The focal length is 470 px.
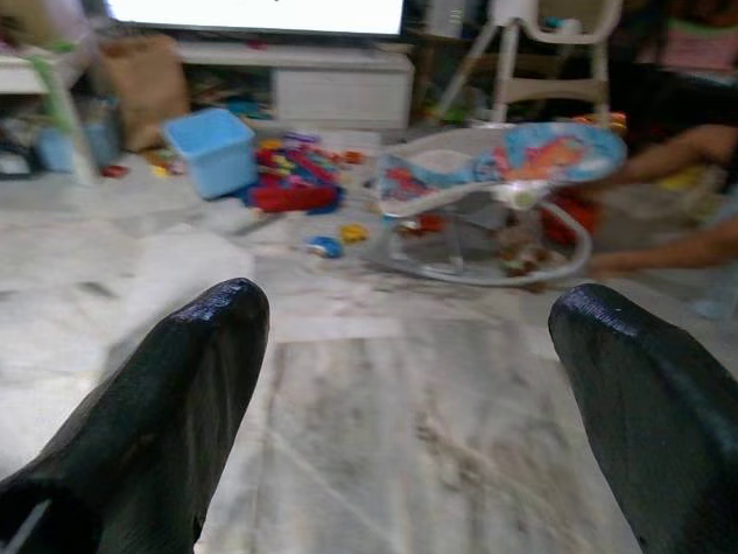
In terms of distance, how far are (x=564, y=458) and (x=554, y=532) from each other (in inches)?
5.90

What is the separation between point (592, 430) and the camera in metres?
0.090

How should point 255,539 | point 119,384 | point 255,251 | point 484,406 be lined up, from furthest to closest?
point 255,251, point 484,406, point 255,539, point 119,384

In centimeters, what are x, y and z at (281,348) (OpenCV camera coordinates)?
(-20.0, 16.3, 107.9)

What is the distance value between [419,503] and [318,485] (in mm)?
185

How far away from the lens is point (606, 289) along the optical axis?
96 mm

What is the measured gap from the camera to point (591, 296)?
93 mm

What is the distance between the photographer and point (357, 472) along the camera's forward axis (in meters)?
0.883

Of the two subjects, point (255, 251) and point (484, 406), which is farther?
point (255, 251)

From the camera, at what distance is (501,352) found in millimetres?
1130

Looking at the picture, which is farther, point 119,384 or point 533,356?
point 533,356

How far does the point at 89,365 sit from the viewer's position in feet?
3.279

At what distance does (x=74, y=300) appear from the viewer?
3.723ft

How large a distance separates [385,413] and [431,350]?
0.210 metres

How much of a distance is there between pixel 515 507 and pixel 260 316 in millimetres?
920

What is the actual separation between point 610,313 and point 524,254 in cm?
131.4

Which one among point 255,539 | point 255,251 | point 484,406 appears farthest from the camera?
point 255,251

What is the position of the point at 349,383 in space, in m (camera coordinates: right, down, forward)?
(-0.043, 0.230, 1.024)

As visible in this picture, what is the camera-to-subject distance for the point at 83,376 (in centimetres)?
97.9

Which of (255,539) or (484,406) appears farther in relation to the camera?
(484,406)

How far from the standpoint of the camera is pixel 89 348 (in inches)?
40.65

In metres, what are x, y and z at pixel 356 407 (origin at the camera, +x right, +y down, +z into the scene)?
(-0.027, 0.272, 0.982)

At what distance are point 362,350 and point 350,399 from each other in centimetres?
13.6
